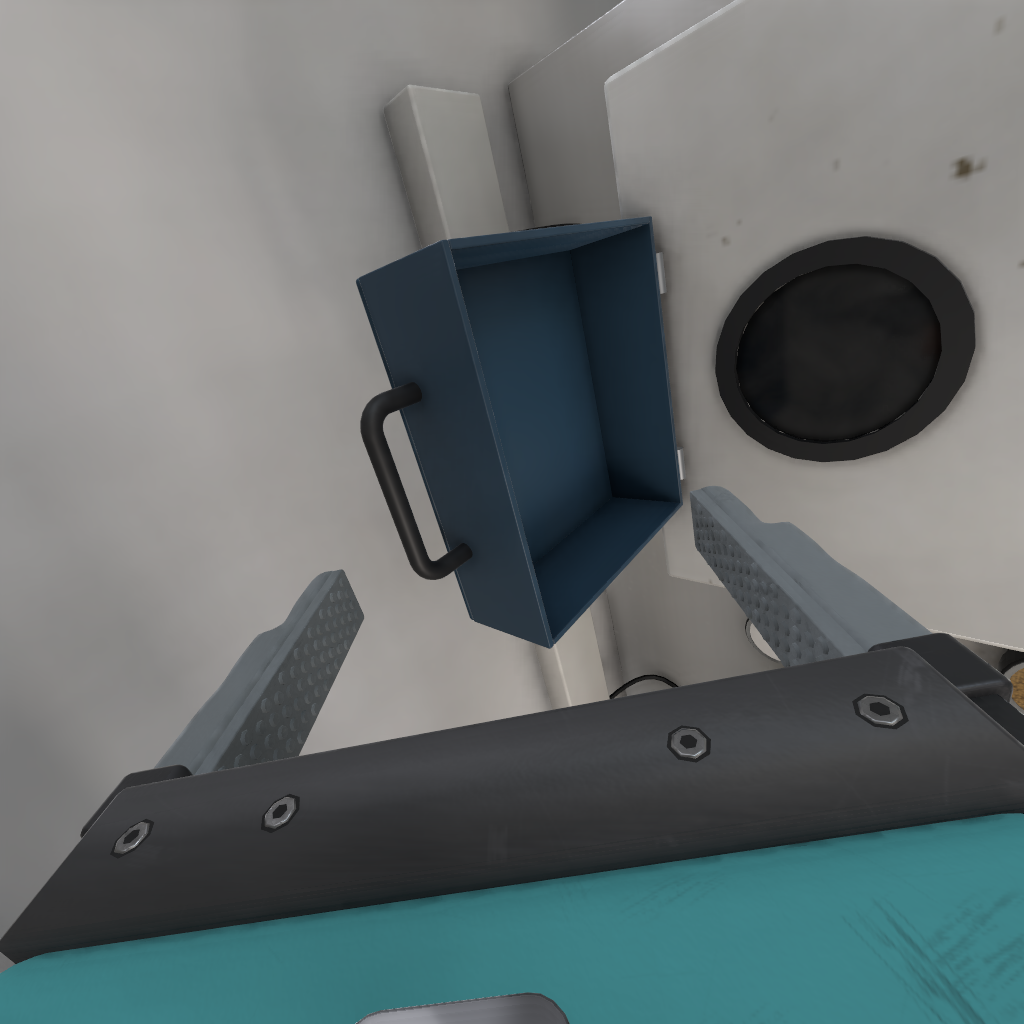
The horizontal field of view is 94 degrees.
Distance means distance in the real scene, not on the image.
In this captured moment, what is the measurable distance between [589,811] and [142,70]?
43.6 cm

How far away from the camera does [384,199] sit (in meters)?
0.396

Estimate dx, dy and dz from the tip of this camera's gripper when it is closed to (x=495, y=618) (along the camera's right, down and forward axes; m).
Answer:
(-0.011, 0.048, 0.127)

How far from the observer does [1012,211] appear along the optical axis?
0.205 meters

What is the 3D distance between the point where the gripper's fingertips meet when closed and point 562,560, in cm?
18.3

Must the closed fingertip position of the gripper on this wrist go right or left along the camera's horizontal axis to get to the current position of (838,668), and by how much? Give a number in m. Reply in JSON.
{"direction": "right", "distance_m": 0.038}

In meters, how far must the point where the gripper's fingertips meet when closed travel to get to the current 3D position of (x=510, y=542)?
0.084

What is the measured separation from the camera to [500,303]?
0.947 feet

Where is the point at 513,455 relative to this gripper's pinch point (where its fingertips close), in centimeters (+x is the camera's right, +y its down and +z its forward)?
(-0.1, -5.2, 15.8)

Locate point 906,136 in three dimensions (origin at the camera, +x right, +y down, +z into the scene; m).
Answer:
(0.180, -0.171, 0.215)

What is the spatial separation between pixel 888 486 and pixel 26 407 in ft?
1.620

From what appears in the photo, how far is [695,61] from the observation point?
0.253 metres

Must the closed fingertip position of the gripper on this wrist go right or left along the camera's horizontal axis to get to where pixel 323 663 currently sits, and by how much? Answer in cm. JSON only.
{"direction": "left", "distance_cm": 5.3}

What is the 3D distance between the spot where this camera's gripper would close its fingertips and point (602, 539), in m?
0.203

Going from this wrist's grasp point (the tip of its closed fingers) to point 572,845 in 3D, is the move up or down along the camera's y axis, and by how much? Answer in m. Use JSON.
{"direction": "down", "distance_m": 0.019}

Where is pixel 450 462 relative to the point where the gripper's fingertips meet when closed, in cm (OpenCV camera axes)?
(-3.3, -4.0, 8.6)

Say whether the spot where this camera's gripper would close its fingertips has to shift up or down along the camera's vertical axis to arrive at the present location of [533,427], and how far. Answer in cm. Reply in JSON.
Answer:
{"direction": "up", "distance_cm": 7.2}

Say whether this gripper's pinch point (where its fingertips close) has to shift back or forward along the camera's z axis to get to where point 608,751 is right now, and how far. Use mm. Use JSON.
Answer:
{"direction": "back", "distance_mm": 97}

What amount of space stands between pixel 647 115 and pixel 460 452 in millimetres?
234

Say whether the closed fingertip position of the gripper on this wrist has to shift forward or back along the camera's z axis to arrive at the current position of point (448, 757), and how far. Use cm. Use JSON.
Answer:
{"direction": "back", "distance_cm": 9.2}
